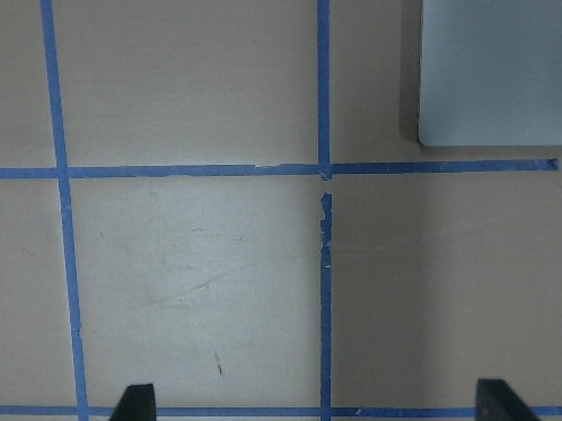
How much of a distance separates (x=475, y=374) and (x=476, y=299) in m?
0.075

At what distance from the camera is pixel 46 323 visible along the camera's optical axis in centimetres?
50.0

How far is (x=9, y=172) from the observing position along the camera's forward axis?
472 millimetres

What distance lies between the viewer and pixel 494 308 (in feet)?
1.612

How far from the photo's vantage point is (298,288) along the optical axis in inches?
19.26

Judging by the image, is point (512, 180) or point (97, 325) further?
point (97, 325)

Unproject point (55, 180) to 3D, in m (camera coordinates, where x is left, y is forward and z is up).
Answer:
(0.205, 0.473, 0.028)

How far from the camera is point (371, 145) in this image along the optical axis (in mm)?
462

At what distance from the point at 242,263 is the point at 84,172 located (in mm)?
166

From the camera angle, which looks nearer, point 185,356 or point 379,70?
point 379,70

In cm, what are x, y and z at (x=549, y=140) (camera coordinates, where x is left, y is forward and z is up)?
(-23.2, 45.3, 6.1)

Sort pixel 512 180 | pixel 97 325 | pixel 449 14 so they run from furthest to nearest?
1. pixel 97 325
2. pixel 512 180
3. pixel 449 14

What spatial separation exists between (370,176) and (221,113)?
0.144 metres

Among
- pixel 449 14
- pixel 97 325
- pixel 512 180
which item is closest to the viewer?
pixel 449 14

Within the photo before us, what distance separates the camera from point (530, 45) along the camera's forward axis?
1.433ft

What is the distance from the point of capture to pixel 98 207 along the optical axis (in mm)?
477

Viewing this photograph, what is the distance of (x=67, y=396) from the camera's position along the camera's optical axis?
514 mm

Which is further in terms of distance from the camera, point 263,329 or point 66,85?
point 263,329

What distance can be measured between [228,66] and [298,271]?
0.195m

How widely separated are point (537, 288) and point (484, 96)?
185 millimetres

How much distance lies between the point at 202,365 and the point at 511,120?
0.360 metres

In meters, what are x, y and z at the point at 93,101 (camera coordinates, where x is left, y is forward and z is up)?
(0.166, 0.458, 0.097)

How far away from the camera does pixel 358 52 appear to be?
1.466 ft
